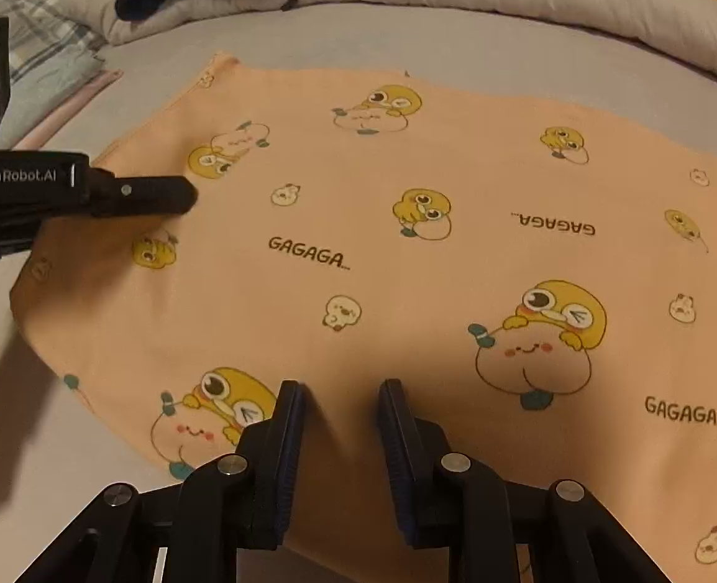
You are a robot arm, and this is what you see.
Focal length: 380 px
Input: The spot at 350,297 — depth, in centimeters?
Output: approx. 13.9 centimeters
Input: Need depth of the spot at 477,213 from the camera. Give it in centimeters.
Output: approx. 14.9 centimeters
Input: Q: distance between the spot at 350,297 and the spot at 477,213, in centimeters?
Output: approx. 6.2 centimeters
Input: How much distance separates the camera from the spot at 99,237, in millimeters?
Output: approx. 158 millimeters
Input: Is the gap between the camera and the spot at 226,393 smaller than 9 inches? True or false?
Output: true
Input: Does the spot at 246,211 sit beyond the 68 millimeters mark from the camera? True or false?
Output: true
